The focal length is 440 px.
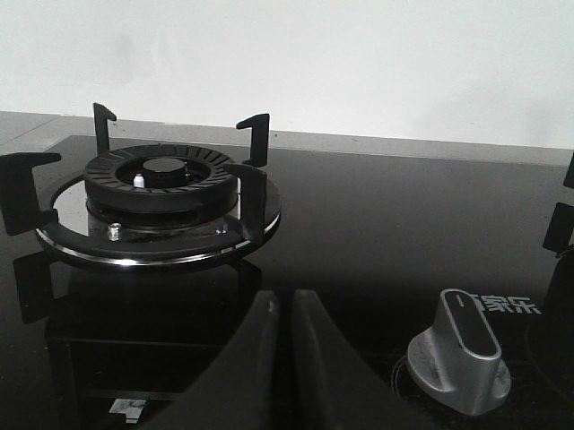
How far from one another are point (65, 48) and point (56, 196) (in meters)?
0.297

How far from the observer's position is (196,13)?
0.522 m

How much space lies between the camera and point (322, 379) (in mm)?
71

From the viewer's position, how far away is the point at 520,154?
22.05 inches

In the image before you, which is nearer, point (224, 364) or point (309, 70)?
point (224, 364)

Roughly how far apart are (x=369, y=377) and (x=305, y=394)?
13 mm

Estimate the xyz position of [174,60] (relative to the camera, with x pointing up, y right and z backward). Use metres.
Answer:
(0.168, -0.138, -0.544)

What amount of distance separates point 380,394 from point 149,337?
0.172 meters

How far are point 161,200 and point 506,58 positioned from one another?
1.563 ft

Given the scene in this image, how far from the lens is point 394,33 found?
0.538 meters

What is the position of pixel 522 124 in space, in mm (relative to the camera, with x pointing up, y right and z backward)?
(96, 310, -590)

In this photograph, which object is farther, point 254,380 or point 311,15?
point 311,15

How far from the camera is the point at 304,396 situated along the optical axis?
78 mm

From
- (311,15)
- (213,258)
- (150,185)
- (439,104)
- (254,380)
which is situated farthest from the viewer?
(439,104)

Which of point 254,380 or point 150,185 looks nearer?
point 254,380

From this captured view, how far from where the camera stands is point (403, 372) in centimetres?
20.3

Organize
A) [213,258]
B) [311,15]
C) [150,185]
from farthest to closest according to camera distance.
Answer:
[311,15] → [150,185] → [213,258]

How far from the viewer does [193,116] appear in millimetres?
574

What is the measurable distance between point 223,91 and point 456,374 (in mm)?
457

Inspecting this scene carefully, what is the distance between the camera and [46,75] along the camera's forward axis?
0.554 m

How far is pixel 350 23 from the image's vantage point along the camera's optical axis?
0.532 meters

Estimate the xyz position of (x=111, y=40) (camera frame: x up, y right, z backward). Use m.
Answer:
(0.188, -0.211, -0.535)

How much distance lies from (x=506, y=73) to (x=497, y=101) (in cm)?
3.5
